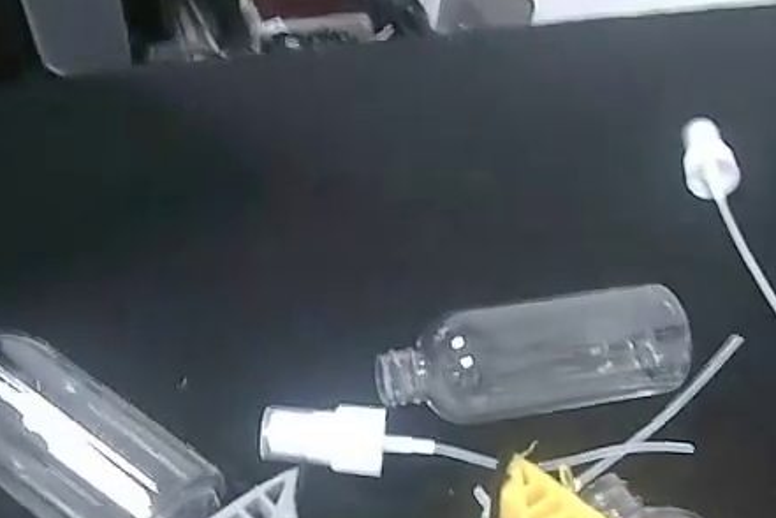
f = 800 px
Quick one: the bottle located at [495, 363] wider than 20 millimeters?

Yes

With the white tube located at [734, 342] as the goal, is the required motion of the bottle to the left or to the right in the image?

Right

